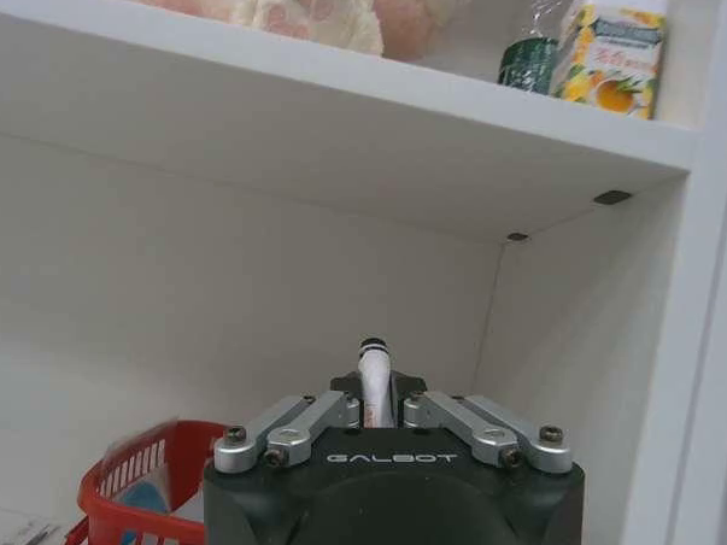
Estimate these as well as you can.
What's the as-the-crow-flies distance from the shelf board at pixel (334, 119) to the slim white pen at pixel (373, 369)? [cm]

11.9 cm

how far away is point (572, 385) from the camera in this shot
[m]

0.254 m

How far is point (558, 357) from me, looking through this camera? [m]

0.278 m

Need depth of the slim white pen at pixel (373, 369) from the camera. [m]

0.211 m

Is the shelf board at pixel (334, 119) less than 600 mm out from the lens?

yes

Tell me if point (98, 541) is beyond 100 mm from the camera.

yes

